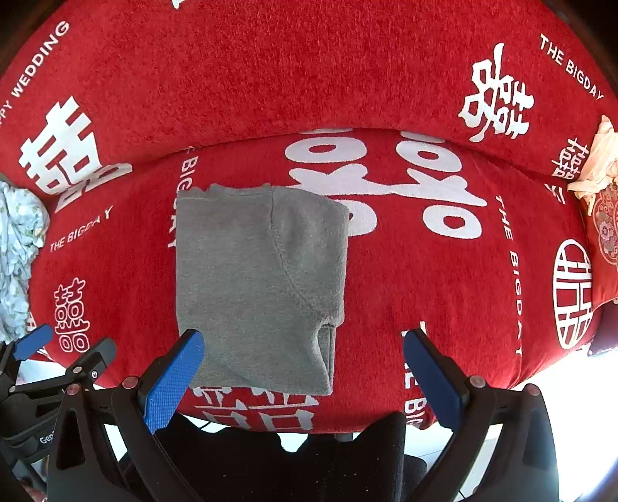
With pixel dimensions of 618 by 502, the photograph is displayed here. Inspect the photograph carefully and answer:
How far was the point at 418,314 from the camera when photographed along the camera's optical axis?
0.301 m

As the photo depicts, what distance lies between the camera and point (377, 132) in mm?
383

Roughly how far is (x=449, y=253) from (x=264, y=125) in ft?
1.181

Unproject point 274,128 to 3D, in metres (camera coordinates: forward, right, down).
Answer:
(0.356, -0.049, -0.228)

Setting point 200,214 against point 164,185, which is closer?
point 200,214

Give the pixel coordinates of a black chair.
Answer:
(290, 463)

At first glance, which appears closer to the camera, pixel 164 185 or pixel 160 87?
pixel 160 87

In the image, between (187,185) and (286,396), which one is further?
(187,185)

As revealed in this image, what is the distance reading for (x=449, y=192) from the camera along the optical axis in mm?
344

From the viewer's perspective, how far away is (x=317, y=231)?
29.4cm

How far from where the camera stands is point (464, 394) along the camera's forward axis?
0.061 m

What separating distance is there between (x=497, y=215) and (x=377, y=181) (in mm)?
261

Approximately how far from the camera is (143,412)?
0.197 feet

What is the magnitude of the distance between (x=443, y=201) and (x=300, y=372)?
1.119 ft

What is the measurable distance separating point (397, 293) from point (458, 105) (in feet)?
1.035

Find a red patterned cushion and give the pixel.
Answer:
[606,239]

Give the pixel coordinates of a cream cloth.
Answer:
(595, 161)

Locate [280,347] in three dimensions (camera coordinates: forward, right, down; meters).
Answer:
(0.272, -0.027, 0.101)

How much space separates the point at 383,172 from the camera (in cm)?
35.7

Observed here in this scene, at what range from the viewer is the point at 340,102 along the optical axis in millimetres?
287
